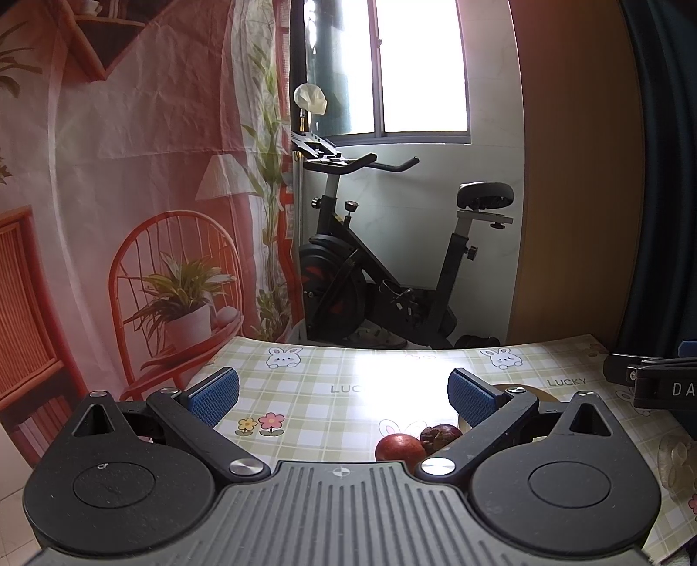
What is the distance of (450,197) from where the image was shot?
1.348 meters

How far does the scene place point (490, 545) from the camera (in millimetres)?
37

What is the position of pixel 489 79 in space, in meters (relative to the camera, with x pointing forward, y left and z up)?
(1.092, -0.646, 0.936)

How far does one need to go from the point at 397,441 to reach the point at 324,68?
1.940 metres

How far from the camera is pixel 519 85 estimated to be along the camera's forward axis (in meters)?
1.033

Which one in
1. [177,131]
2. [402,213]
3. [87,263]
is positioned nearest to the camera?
[87,263]

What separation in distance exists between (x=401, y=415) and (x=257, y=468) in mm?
472

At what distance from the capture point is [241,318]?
3.056 feet

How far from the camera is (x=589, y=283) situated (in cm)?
62.6

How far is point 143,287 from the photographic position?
2.048ft

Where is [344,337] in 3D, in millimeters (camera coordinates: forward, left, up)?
(1530, -11, -206)

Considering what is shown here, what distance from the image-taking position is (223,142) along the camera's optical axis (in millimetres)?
797

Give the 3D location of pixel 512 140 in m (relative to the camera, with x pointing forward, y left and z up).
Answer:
(1.133, -0.721, 0.647)

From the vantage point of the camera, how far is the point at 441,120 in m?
1.394

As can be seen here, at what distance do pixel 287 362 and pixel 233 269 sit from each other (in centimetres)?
36.4

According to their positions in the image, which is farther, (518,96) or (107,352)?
(518,96)

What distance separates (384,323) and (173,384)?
3.075ft

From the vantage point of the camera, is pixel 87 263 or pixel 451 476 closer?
pixel 451 476

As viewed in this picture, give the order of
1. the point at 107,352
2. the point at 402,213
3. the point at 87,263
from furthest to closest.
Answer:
the point at 402,213, the point at 107,352, the point at 87,263

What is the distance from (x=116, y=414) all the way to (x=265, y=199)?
1067 mm

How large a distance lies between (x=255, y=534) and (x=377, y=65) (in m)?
1.856

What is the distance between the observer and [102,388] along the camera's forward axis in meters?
0.521

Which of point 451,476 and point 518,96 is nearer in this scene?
point 451,476
